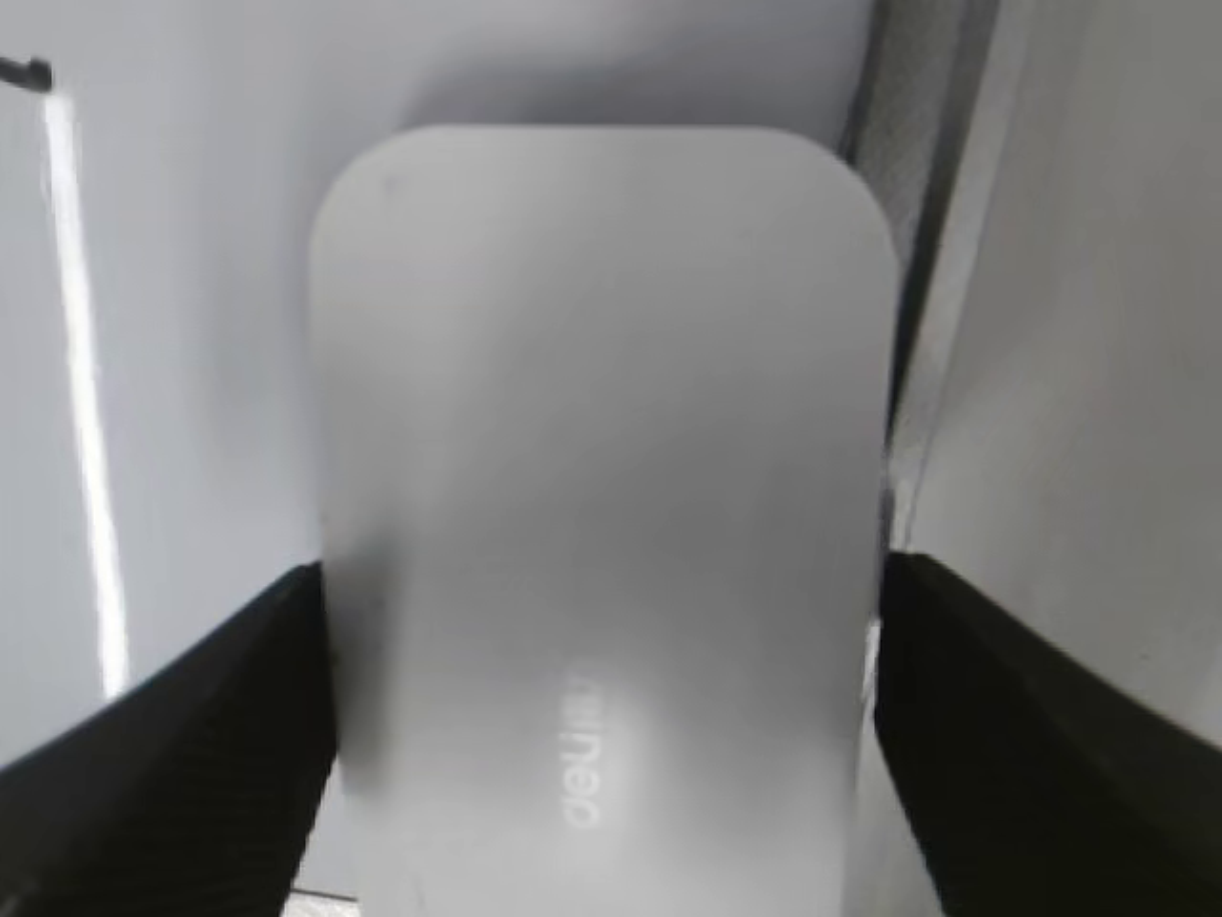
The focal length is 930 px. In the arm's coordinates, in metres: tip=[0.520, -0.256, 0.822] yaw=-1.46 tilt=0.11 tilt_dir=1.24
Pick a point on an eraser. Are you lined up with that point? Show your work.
Eraser: pixel (602, 497)
Spot straight below the gripper: (606, 620)
Offset right in the image ≈ 0.001 m
Offset up in the image ≈ 0.024 m
Image right, in the arm's axes = (cos(yaw), sin(yaw)) = (cos(-1.46), sin(-1.46)) = (0.111, -0.994)
Image up, in the arm's axes = (-sin(yaw), cos(yaw)) = (0.994, 0.111)
Move = offset right × image right + offset up × image up = 0.001 × (0.111, -0.994) + 0.024 × (0.994, 0.111) = (0.024, 0.002) m
Goal = tip + move = (0.520, -0.256) + (0.024, 0.002) = (0.544, -0.254) m
Distance to move = √(0.024² + 0.002²) = 0.024 m
Lined up (within 0.02 m)? 0.024 ≥ 0.02, so no
